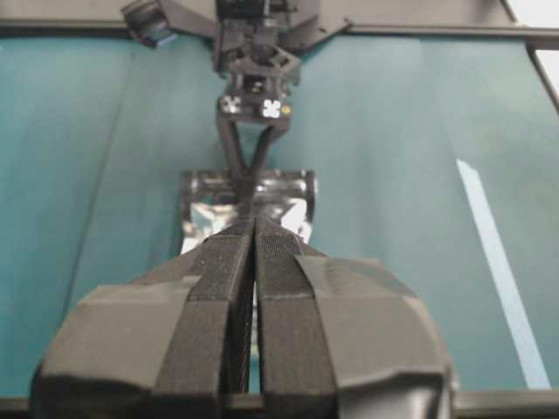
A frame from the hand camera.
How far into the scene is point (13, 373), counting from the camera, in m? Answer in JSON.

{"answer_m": 0.327}

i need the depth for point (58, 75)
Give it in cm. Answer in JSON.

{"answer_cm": 55.8}

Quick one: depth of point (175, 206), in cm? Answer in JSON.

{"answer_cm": 42.6}

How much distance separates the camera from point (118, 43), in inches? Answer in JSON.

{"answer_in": 23.8}

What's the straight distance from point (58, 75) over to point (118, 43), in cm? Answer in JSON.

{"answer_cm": 8.0}

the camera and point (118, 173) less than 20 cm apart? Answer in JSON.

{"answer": false}

